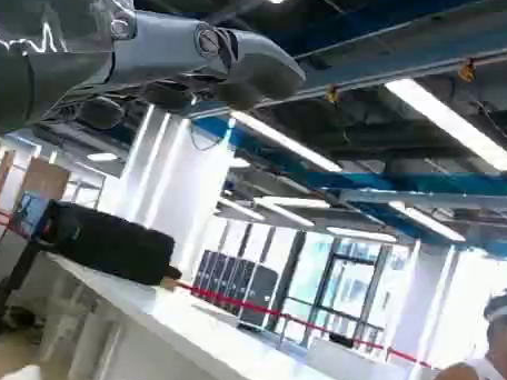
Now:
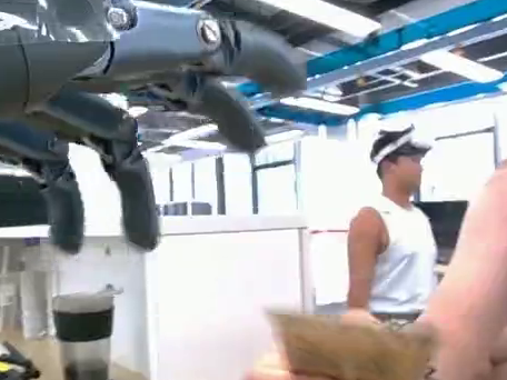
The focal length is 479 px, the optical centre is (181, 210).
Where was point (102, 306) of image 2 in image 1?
out of view
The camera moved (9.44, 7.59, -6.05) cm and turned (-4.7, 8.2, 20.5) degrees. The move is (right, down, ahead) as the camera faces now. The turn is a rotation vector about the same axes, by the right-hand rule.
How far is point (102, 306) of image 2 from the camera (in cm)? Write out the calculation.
Match in image 1: out of view, so can't triangulate
Depth: about 63.4 cm
